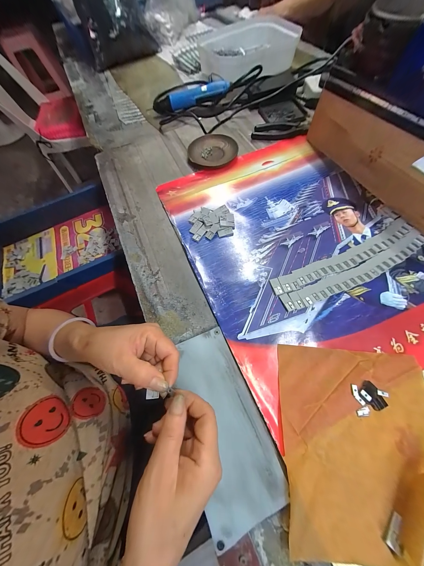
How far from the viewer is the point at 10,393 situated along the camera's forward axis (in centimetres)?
18.9

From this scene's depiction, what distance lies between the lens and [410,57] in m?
0.23

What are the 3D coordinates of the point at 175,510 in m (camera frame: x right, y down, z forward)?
(-0.027, 0.169, 0.134)

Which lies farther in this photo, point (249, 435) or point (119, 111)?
point (119, 111)

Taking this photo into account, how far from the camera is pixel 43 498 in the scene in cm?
16.6

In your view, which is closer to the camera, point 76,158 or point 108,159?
point 108,159

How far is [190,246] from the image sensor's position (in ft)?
1.09

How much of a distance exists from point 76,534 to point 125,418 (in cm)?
10.9

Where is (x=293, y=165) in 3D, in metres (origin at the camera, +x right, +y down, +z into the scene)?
(0.182, -0.264, 0.405)

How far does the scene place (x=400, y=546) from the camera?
0.17m

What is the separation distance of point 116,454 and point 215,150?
607mm

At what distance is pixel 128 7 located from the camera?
0.66 m

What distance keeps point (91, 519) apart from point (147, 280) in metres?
0.29

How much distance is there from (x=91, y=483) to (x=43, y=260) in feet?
1.92

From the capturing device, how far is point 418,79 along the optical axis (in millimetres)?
234

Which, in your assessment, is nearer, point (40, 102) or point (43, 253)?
point (43, 253)

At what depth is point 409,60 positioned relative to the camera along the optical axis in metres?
0.23

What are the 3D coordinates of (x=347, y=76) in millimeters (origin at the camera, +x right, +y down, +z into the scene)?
(236, -360, 314)

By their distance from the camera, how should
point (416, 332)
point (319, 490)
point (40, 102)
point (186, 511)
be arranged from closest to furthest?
point (186, 511) < point (319, 490) < point (416, 332) < point (40, 102)

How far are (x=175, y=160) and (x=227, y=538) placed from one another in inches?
24.73

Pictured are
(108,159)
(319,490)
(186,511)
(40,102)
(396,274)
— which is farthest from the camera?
(40,102)

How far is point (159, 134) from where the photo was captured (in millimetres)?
493

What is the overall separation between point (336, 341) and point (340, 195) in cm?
29.3
